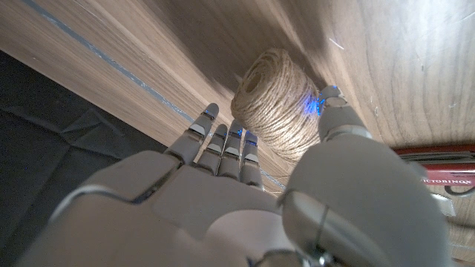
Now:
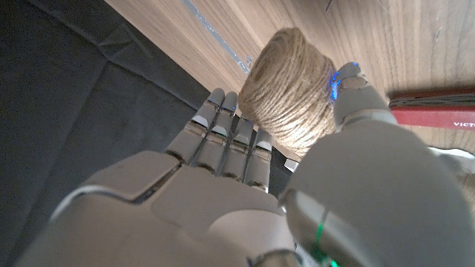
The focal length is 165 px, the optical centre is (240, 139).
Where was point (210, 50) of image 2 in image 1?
[181, 125]
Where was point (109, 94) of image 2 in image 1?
[69, 182]
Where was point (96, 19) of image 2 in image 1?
[61, 108]
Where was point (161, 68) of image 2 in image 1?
[132, 144]
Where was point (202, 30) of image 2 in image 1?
[171, 112]
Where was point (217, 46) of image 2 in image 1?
[187, 122]
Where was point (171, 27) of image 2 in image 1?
[140, 109]
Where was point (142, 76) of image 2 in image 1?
[110, 156]
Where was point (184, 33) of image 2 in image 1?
[153, 114]
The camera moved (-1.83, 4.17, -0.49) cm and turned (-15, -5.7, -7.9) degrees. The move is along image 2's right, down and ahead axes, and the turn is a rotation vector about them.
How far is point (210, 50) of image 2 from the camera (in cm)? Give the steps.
In image 1: (181, 125)
Lens distortion: small, but non-square pixels can throw off triangulation
Depth by eye ≈ 35.3 cm
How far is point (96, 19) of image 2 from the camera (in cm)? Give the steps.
In image 1: (61, 108)
Lens distortion: small, but non-square pixels can throw off triangulation
Depth by eye ≈ 39.9 cm
